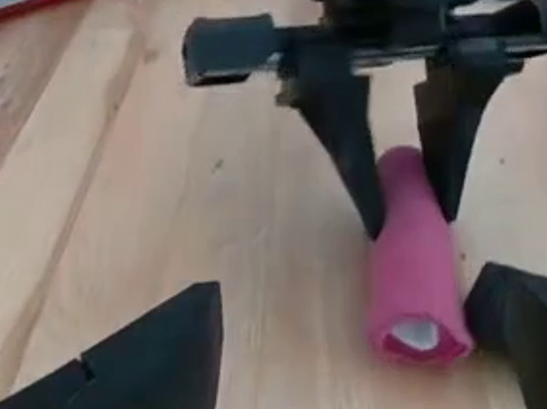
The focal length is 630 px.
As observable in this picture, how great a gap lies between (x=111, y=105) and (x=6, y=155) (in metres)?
0.067

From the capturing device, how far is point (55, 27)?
428 mm

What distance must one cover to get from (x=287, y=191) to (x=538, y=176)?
0.148m

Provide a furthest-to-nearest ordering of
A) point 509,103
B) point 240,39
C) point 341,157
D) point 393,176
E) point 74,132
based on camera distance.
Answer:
point 509,103 > point 74,132 > point 393,176 > point 341,157 > point 240,39

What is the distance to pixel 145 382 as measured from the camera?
0.070 metres

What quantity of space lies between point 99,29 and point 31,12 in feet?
0.170

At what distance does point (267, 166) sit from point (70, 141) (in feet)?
0.355

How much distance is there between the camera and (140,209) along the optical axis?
12.32 inches

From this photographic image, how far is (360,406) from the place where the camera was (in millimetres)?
246

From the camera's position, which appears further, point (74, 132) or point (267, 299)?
point (74, 132)

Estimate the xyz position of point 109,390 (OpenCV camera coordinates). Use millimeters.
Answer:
(-17, 20, 67)

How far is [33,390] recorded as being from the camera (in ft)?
0.223

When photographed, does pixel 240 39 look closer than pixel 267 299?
Yes

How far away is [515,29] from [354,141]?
8.9cm

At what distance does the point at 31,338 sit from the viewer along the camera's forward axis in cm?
25.8

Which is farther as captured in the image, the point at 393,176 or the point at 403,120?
the point at 403,120

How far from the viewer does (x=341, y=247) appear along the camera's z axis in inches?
11.98

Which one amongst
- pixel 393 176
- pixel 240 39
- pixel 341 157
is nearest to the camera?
pixel 240 39

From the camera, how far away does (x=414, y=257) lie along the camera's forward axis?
0.256m

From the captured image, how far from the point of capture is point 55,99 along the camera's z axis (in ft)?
1.220

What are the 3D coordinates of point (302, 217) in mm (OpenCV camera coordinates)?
(15, 6, 318)

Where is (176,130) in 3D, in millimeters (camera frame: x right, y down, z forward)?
(-54, -42, 360)

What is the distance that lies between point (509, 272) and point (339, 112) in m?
0.103
